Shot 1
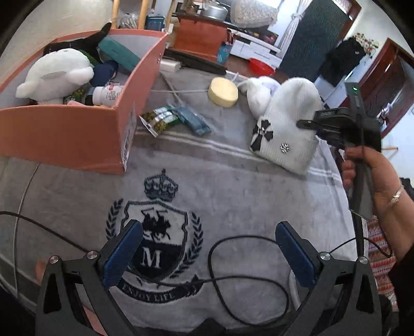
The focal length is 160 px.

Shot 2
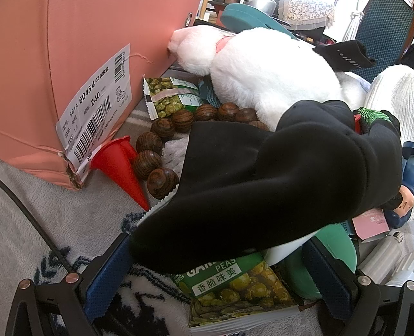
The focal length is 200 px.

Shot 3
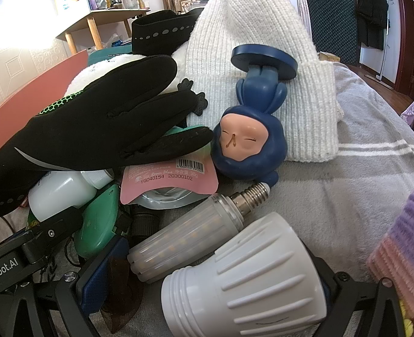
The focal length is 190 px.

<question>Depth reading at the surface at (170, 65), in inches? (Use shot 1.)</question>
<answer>14.1</answer>
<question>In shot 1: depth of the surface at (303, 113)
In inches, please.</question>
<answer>10.3</answer>
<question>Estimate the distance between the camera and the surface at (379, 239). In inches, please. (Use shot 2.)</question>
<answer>5.2</answer>
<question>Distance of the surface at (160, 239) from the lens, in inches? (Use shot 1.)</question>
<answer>7.6</answer>
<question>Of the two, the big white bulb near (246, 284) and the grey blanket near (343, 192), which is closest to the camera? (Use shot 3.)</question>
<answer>big white bulb</answer>
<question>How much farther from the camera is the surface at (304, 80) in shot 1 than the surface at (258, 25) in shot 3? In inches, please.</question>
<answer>3.4</answer>
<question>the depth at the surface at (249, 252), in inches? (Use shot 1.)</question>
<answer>8.4</answer>
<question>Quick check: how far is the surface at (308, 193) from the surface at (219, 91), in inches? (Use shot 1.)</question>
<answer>12.2</answer>
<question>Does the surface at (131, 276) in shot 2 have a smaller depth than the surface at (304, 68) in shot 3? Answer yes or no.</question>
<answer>Yes</answer>
